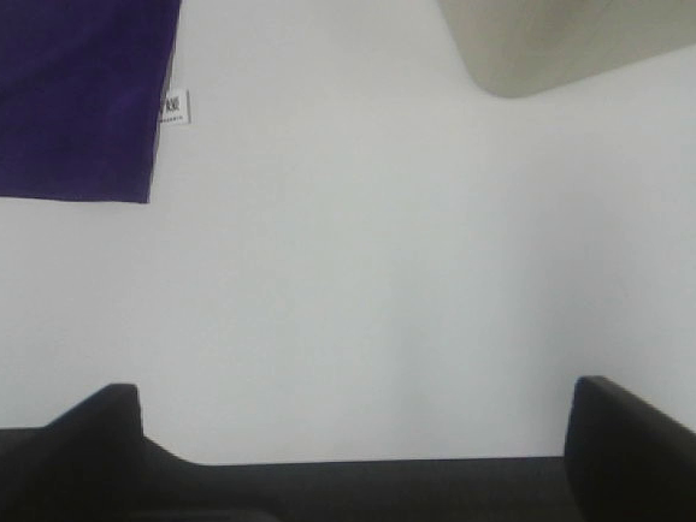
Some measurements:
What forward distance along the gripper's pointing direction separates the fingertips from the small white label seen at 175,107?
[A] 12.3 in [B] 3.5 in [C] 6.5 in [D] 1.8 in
[A] 12.3 in
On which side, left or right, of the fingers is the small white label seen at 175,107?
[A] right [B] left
[B] left
